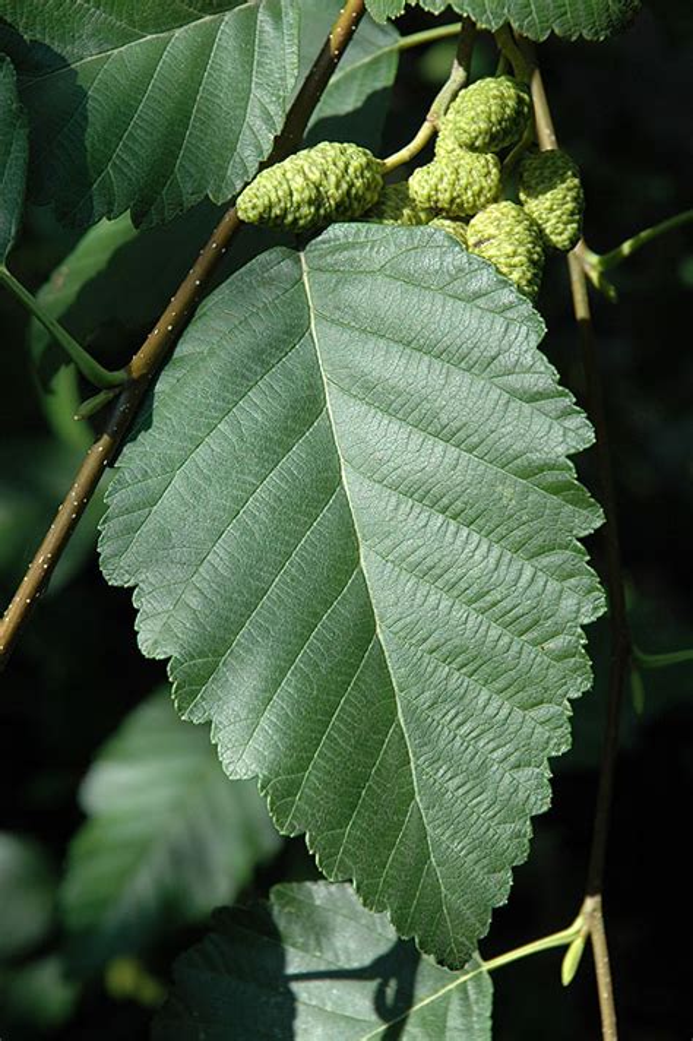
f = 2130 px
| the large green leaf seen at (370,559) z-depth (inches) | 11 |
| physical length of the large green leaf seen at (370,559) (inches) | 4 |
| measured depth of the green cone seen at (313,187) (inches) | 11 |
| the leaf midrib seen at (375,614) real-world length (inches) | 4 |
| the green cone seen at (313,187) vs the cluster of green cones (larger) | cluster of green cones |
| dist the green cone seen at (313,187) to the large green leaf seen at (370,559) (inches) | 2 |
